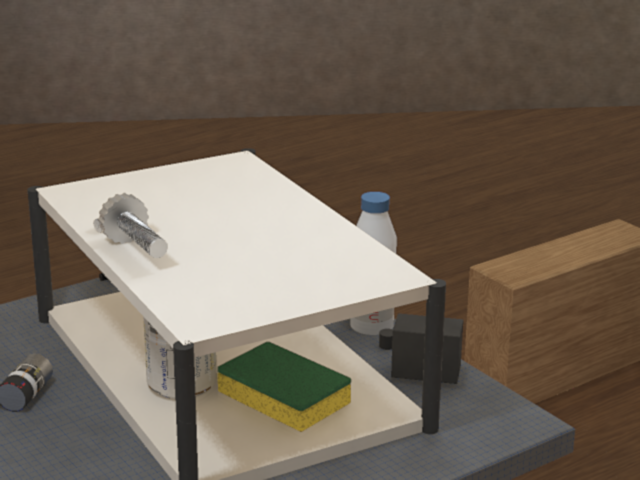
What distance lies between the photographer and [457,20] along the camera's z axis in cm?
456.6

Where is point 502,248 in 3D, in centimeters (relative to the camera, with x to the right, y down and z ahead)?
(49.6, 2.3, 363.5)

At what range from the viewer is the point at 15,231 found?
3.71 meters

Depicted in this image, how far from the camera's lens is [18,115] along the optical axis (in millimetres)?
4527

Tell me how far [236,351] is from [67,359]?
0.18 metres

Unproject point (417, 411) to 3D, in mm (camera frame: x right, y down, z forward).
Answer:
(95, 166, 1298)

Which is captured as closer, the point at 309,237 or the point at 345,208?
the point at 309,237

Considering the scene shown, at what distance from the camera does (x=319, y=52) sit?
14.951 ft

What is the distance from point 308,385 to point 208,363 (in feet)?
0.34

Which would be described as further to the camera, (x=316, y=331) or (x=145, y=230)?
(x=316, y=331)

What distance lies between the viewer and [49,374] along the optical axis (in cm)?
135.6

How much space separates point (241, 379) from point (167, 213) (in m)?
0.20

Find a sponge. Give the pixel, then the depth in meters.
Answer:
[284, 385], 1.285 meters

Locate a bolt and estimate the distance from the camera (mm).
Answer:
(130,224), 1272 mm

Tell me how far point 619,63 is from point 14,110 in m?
2.10

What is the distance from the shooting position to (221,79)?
4557mm

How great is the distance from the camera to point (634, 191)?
4022mm

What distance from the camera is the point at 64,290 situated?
5.138 ft

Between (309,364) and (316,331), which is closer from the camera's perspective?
(309,364)
